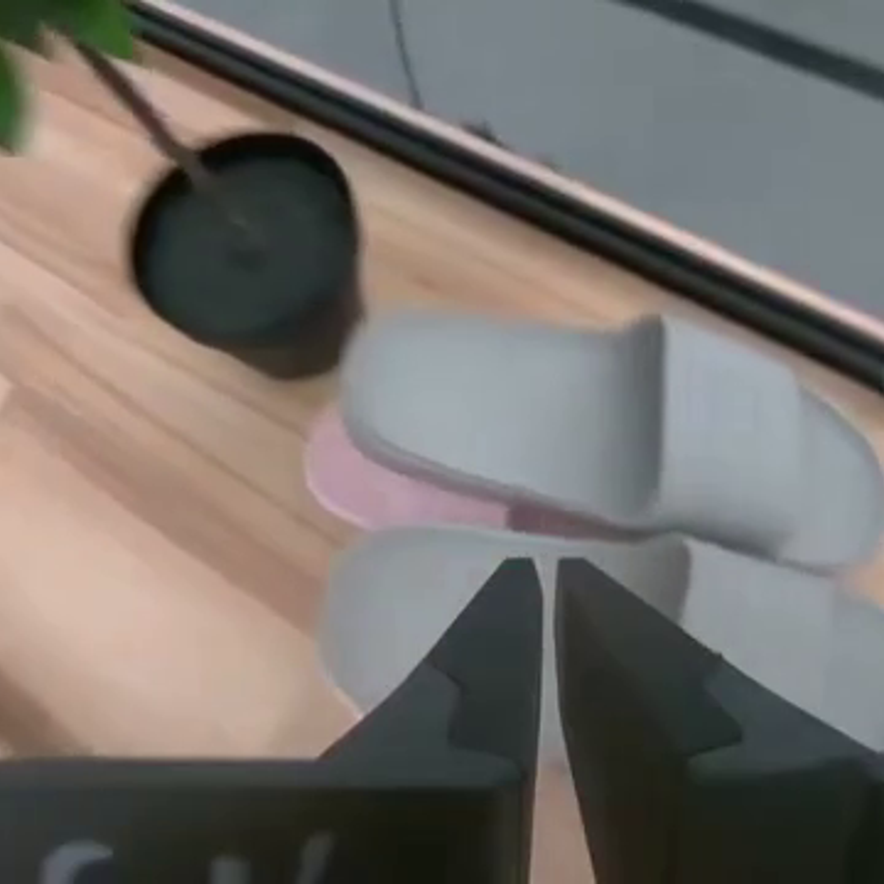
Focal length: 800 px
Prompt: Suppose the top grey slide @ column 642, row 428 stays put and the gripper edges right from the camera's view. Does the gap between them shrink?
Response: Yes

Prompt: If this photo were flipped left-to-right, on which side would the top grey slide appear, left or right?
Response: Left

